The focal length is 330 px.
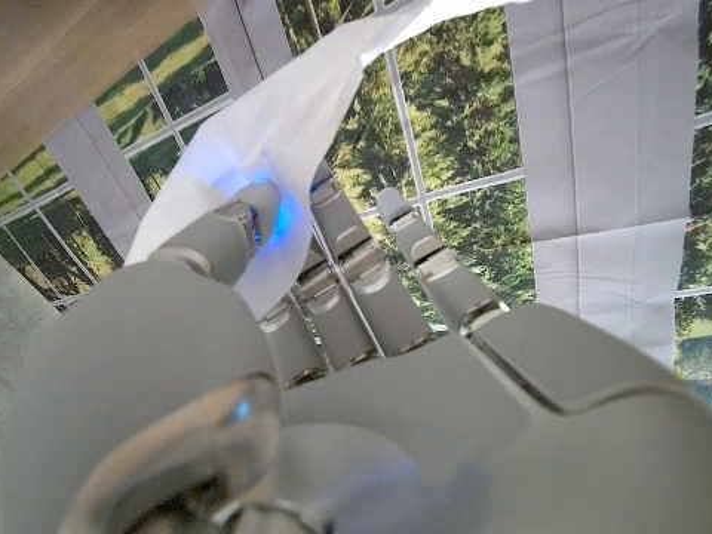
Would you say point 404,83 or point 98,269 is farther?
point 98,269

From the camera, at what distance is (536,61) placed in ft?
1.223

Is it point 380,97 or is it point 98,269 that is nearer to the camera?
point 380,97

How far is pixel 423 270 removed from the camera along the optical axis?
0.406 feet

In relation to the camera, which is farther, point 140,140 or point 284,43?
point 140,140

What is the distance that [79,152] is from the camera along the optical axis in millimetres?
532

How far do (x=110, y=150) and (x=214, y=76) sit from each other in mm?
243

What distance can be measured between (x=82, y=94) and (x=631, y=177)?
27.54 inches

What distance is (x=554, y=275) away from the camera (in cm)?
47.2

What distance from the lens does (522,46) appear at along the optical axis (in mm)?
369

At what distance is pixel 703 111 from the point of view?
0.372 metres

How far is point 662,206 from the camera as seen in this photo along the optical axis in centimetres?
41.4

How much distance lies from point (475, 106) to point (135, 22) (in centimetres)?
38.4

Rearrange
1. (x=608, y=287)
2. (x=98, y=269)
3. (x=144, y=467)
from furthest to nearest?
(x=98, y=269) > (x=608, y=287) > (x=144, y=467)

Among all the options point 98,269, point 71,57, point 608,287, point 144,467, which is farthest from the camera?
point 98,269

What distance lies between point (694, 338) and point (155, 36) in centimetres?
78.3

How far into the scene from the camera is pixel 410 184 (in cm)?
44.8

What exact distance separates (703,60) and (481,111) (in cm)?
19.0

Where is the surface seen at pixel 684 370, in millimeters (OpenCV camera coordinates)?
(444, 130, 505)

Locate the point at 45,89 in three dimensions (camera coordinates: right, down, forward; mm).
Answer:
(-368, -193, 355)

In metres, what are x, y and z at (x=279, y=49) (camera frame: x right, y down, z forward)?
(-0.098, -0.250, 0.411)

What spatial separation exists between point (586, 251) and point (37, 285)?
3.586 ft

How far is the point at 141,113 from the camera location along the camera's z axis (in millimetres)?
481
